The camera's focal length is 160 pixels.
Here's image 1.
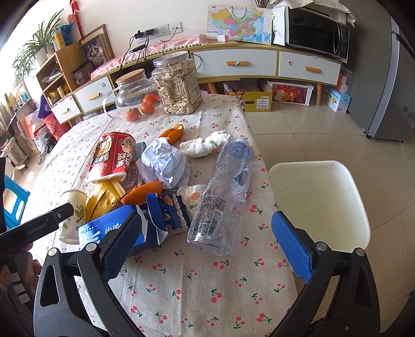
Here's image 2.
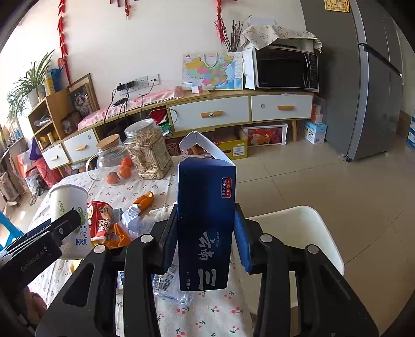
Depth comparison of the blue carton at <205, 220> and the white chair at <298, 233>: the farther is the white chair.
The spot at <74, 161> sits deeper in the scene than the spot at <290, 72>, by 0.242m.
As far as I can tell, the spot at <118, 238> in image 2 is 0.239m from the camera.
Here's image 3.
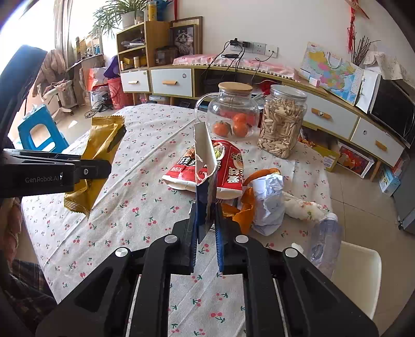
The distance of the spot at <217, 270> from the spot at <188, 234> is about 0.138m.
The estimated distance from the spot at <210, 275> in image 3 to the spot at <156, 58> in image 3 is 1.316m.
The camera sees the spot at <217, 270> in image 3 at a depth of 0.178m.
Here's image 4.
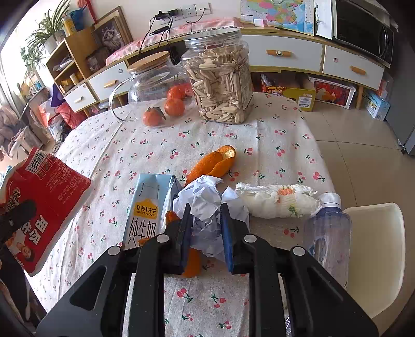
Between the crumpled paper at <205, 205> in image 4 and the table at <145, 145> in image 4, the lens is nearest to the crumpled paper.
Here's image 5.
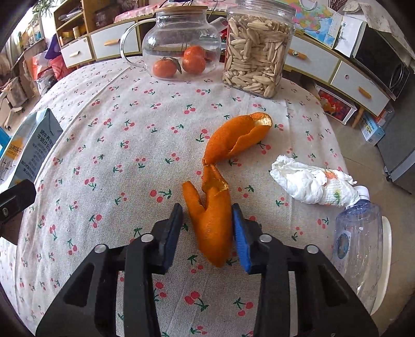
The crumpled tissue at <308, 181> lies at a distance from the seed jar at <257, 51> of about 0.174m.
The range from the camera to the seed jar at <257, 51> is 0.163m.
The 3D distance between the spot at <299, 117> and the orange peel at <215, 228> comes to 0.195m.
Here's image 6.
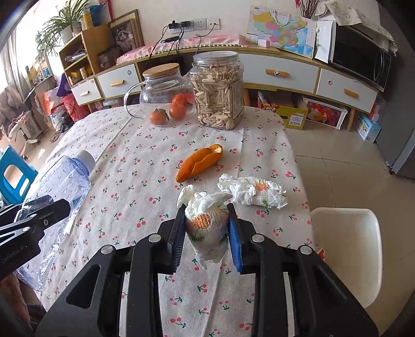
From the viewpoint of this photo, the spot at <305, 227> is 0.183m away.
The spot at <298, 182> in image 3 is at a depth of 0.285m.
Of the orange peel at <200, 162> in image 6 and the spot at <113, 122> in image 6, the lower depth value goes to the orange peel at <200, 162> in image 6.
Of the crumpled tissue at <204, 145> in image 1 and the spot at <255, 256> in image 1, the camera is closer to the spot at <255, 256> in image 1.
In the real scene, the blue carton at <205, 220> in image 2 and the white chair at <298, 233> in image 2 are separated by 0.396m, point to point.
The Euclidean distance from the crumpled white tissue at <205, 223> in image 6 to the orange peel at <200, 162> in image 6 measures 0.150m.
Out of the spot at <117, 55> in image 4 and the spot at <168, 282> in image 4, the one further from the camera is the spot at <117, 55> in image 4.
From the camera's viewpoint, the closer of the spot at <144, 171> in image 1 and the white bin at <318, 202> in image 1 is the spot at <144, 171> in image 1.
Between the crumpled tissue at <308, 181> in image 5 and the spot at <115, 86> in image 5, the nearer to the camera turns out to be the crumpled tissue at <308, 181> in image 5.
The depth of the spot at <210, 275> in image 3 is 0.173m.
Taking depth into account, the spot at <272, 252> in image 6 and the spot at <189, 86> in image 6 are 0.349m apart.
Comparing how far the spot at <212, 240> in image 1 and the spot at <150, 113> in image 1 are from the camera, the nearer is the spot at <212, 240> in image 1.
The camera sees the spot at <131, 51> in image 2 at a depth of 0.829m.
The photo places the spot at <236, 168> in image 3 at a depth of 0.228m.
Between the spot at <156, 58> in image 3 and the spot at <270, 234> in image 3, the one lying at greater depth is the spot at <156, 58> in image 3.
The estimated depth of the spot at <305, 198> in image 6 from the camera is 0.211m.
